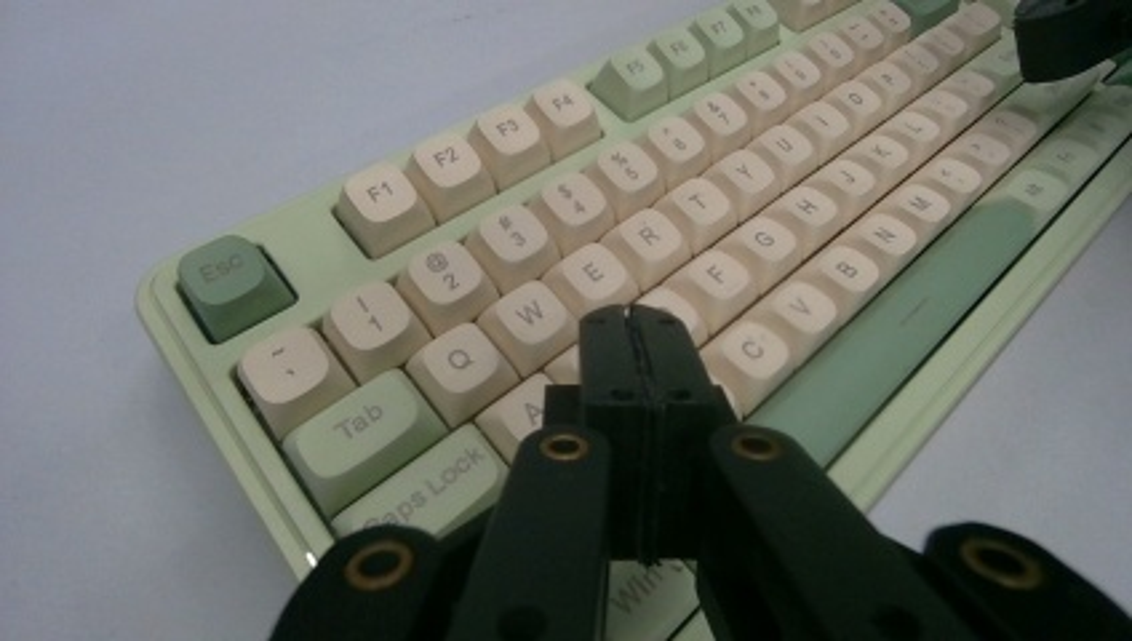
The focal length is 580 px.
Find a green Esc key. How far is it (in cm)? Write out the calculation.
Location: (233, 287)
Endpoints: (210, 243), (255, 325)
Apparent size = √((255 − 210)² + (325 − 243)²) = 94 px
Real size ≈ 2.0 cm
Distance = focal length × real size / apparent size = 580 × 2.0 / 94 = 12.3 cm
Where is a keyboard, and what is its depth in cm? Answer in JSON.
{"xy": [804, 177], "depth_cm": 17.1}
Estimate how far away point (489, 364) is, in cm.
12.3
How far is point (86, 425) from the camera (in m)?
0.140
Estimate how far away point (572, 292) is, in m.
0.135
